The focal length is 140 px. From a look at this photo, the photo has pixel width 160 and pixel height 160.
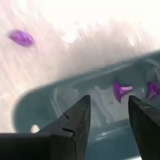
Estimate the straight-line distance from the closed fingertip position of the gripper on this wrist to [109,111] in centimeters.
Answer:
6.8

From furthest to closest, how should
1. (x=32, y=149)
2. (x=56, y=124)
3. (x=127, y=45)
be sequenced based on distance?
(x=127, y=45)
(x=56, y=124)
(x=32, y=149)

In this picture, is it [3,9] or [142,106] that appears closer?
[142,106]

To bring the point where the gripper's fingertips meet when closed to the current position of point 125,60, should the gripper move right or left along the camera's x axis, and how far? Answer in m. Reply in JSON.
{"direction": "right", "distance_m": 0.026}

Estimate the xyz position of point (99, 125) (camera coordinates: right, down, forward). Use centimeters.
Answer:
(2.4, 5.5, 17.6)

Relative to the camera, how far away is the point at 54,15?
156 millimetres

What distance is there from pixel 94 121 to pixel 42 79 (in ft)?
0.259

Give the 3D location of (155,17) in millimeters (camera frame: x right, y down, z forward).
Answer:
(79, -66, 141)

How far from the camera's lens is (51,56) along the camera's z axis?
167 mm

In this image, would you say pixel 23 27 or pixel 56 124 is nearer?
pixel 56 124

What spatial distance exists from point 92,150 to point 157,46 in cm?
13.7

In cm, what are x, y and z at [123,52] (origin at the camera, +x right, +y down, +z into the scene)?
(4.8, -3.1, 15.5)

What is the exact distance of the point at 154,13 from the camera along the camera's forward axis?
14.1 cm

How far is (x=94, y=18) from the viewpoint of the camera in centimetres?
15.1

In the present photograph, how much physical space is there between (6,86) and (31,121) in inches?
2.77

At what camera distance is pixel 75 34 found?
0.158 m

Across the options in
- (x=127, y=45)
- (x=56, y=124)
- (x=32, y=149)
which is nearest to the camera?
(x=32, y=149)

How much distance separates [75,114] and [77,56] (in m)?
0.098

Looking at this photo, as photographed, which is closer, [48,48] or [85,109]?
[85,109]

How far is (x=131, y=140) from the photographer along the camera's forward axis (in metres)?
0.158

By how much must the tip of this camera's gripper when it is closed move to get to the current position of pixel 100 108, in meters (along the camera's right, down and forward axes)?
(-0.001, 0.016, 0.065)

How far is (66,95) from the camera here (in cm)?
17.4

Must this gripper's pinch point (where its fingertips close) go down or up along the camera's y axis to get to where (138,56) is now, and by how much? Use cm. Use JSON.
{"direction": "up", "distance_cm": 4.4}

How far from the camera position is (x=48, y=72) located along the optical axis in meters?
0.172

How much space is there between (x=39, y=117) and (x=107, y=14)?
124 mm

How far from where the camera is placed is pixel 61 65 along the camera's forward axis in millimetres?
168
